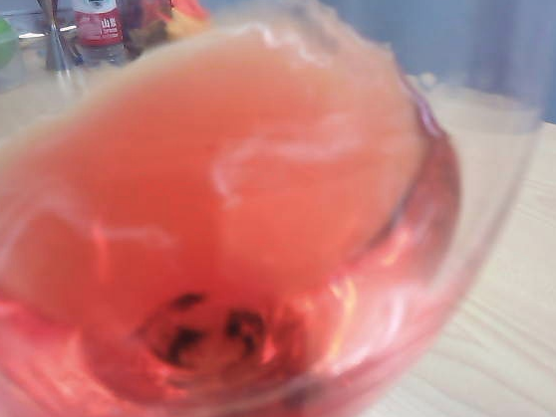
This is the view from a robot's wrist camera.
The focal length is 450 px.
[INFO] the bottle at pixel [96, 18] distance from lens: 690mm.
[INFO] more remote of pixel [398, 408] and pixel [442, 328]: Pixel [442, 328].
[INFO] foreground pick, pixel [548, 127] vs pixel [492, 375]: Pixel [492, 375].
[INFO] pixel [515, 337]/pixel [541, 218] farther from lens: Pixel [541, 218].
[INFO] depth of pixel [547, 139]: 486mm.
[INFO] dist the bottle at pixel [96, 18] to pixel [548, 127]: 638mm.
